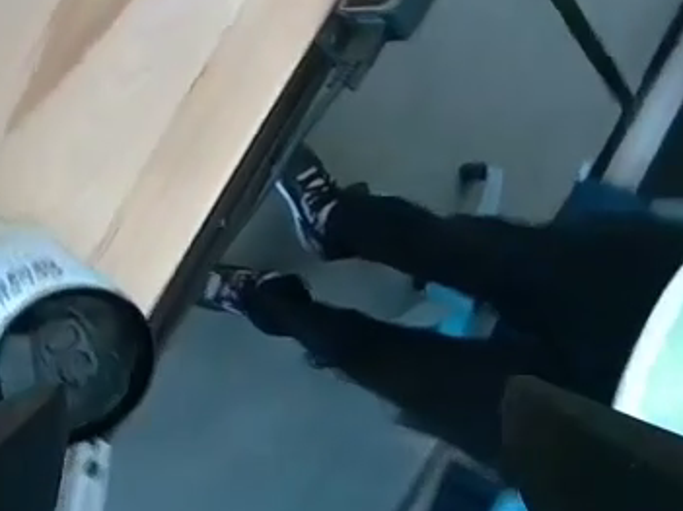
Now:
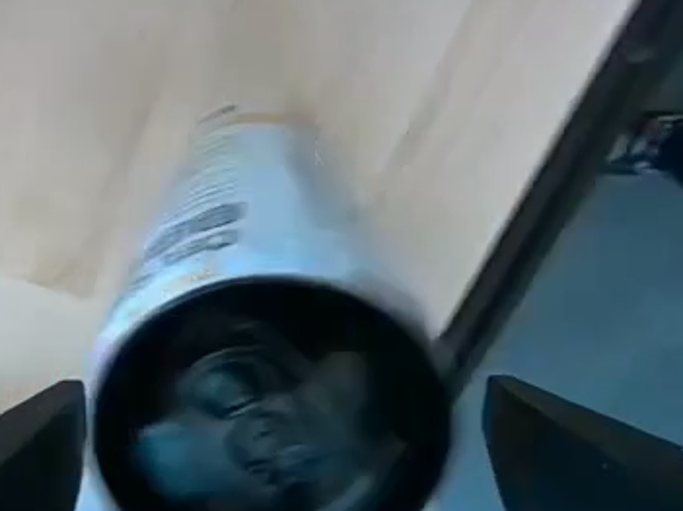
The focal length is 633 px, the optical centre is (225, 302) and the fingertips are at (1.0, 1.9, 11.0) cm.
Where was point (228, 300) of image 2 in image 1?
[62, 297]
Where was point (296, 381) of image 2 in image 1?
[89, 335]
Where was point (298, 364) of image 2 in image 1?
[89, 327]
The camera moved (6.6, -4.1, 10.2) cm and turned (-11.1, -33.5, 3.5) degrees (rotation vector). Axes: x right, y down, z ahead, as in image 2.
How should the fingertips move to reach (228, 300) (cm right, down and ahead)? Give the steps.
Match in image 1: (62, 297)
Lens distortion: small
Corrected for the turn = (62, 297) rotated by (11.1, 33.5, -3.5) degrees = (441, 166)
Disparity in x = 441 - 228 = 213 px
Pixels from centre = 441 - 225 = 216 px
Depth = (focal length * move right - pixels from centre * move ahead) / disparity = (633 * 6.6 - 216 * 10.2) / 213 = (4177.8 - 2203.2) / 213 = 1974.6 / 213 = 9.3 cm
Right of the camera = (x - centre x) * depth / focal length = (228 - 225) * 9.3 / 633 = 0.0 cm
Down from the camera = (y - centre y) * depth / focal length = (300 - 302) * 9.3 / 633 = 0.0 cm
Offset = (right, down, depth) - fingertips = (0.0, 0.0, 9.3) - (1.0, 1.9, 11.0) = (-1.0, -1.9, -1.7) cm
If I closed now, would that point be between the fingertips? no
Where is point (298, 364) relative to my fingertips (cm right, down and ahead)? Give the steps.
Match in image 1: (89, 327)
Lens distortion: small
Corrected for the turn = (89, 327) rotated by (11.1, 33.5, -3.5) degrees = (472, 195)
Disparity in x = 472 - 298 = 174 px
Pixels from centre = 472 - 225 = 247 px
Depth = (focal length * move right - pixels from centre * move ahead) / disparity = (633 * 6.6 - 247 * 10.2) / 174 = (4177.8 - 2519.4) / 174 = 1658.4 / 174 = 9.5 cm
Right of the camera = (x - centre x) * depth / focal length = (298 - 225) * 9.5 / 633 = 1.1 cm
Down from the camera = (y - centre y) * depth / focal length = (364 - 302) * 9.5 / 633 = 0.9 cm
Offset = (right, down, depth) - fingertips = (1.1, 0.9, 9.5) - (1.0, 1.9, 11.0) = (0.1, -1.0, -1.5) cm
If I closed now, would that point be between the fingertips? maybe
